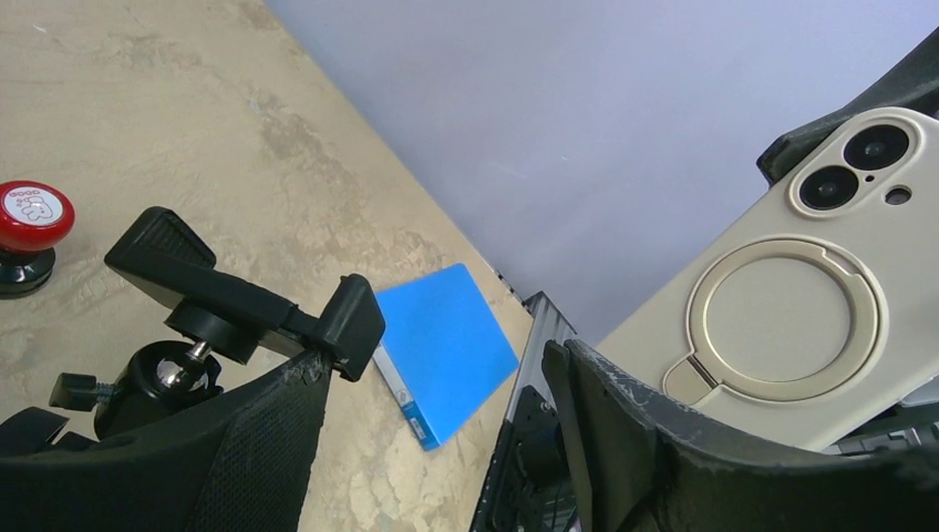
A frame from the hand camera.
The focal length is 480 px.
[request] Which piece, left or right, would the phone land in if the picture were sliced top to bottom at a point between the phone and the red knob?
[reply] Right.
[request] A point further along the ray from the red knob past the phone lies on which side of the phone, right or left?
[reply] Right.
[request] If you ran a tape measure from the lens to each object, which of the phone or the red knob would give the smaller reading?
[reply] The phone.
